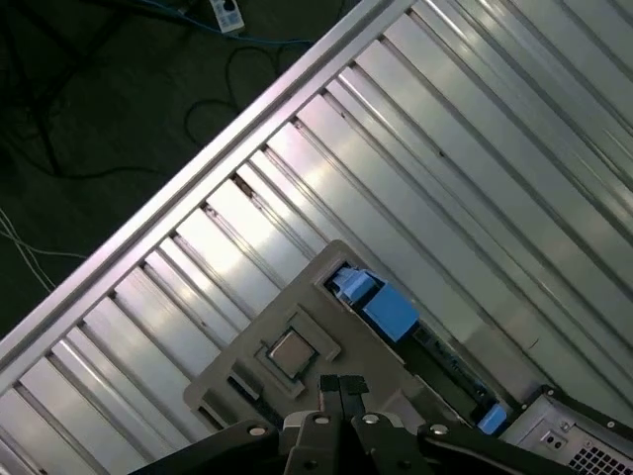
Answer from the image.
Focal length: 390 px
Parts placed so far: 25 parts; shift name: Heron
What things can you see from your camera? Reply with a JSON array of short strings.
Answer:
["ridged silver metal surface", "grey-brown plate with cutouts", "blue parts", "small square chip-like piece", "black gripper", "metal box with vent holes", "cables on the dark floor"]
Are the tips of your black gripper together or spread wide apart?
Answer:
Together, or nearly so.
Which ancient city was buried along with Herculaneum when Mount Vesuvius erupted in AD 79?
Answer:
Pompeii was buried along with Herculaneum in that eruption.
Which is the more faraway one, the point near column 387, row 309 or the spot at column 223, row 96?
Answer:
the spot at column 223, row 96
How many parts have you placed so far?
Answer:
I have placed 25 parts so far.
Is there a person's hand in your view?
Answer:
No, there isn't.
